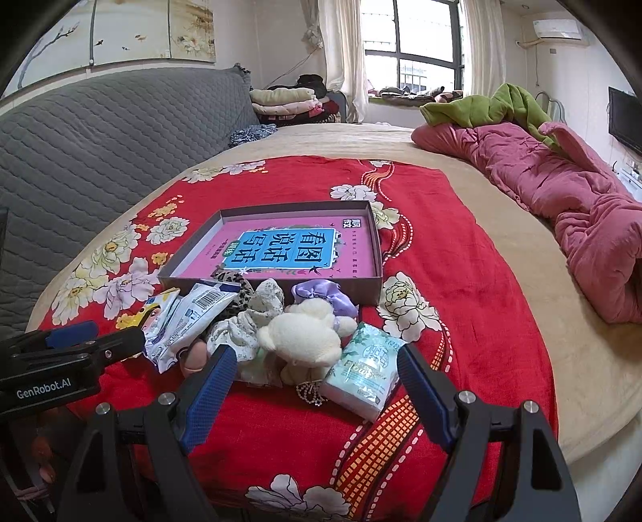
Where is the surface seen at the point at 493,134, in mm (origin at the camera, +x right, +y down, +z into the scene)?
(670, -560, 637)

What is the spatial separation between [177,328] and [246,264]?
171 mm

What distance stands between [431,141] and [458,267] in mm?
861

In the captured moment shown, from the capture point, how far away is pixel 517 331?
0.733ft

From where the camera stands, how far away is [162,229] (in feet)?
1.520

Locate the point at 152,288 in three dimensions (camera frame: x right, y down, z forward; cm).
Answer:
(-25.4, 1.2, 31.4)

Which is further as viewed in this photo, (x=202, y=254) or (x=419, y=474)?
(x=202, y=254)

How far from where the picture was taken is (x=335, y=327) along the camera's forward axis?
0.640 feet

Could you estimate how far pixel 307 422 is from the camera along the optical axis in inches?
7.18

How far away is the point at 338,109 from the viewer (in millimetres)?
2095

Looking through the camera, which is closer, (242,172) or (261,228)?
(261,228)

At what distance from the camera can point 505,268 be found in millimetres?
304

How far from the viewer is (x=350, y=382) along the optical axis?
17.6 cm

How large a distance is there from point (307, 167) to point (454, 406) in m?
0.687

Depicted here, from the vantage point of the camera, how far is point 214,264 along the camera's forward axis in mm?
358

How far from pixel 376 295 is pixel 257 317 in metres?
0.135

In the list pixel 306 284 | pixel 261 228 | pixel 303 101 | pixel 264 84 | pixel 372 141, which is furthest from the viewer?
pixel 264 84

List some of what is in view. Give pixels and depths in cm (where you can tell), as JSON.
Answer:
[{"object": "green blanket", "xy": [493, 108], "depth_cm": 63.4}, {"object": "cream plush toy", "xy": [305, 337], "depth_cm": 17.5}, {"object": "lilac scrunchie", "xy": [324, 295], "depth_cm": 21.6}, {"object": "rolled pink quilt", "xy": [562, 192]}, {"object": "mint tissue pack", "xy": [364, 373], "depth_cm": 18.1}]
